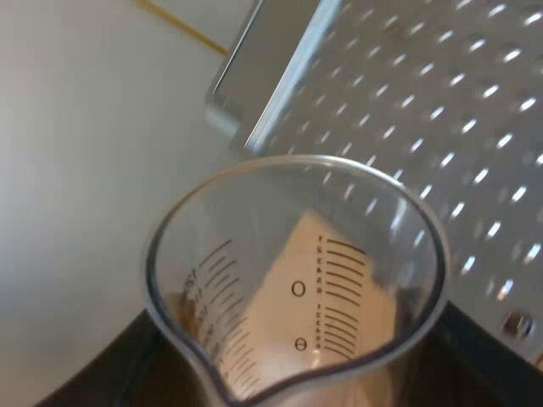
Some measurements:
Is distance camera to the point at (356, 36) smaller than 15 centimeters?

no

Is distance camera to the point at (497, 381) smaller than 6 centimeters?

no

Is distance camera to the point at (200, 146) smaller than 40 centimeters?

no

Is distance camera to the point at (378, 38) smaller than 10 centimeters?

no

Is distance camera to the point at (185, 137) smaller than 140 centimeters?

yes

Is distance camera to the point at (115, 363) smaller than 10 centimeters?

yes

